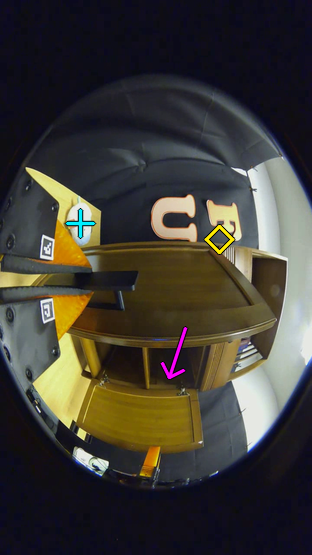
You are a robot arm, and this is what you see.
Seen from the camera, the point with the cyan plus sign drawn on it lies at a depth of 0.46 m.
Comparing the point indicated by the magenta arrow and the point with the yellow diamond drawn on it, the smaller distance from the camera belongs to the point indicated by the magenta arrow.
